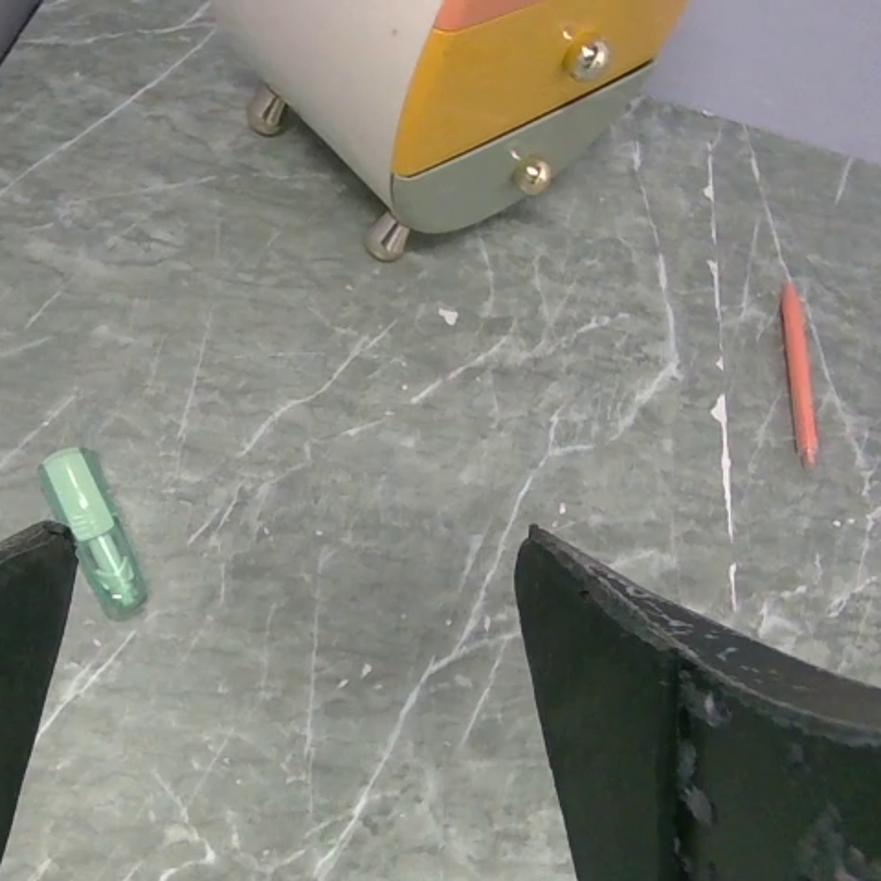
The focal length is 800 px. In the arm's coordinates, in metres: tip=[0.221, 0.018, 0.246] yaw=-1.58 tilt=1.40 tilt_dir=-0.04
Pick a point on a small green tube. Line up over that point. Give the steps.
Small green tube: pixel (92, 529)
Where the gripper would land: (215, 740)
Offset right in the picture ≈ -0.067 m
Offset up in the picture ≈ 0.090 m
Picture right, in the arm's axes = (cos(yaw), sin(yaw)) = (cos(-1.58), sin(-1.58)) = (-0.009, -1.000)
Picture up, in the arm's axes = (-sin(yaw), cos(yaw)) = (1.000, -0.009)
Move = offset right * picture right + offset up * picture up = -0.067 * (-0.009, -1.000) + 0.090 * (1.000, -0.009) = (0.091, 0.066) m
Goal = tip + move = (0.221, 0.018) + (0.091, 0.066) = (0.312, 0.084) m
Distance to move = sqrt(0.091^2 + 0.066^2) = 0.112 m
Already lined up (within 0.02 m)? 0.112 >= 0.02, so no
